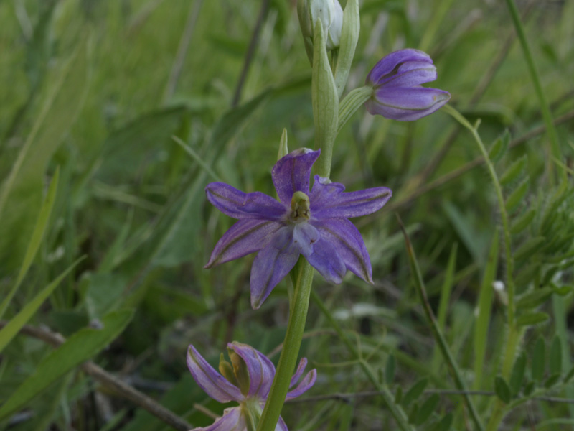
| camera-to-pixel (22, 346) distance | 20.8 centimeters |
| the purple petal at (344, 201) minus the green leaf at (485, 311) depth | -5.4 centimeters |
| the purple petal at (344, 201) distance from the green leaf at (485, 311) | 6.9 centimeters |
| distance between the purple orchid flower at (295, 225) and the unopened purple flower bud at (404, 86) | 3.3 centimeters |
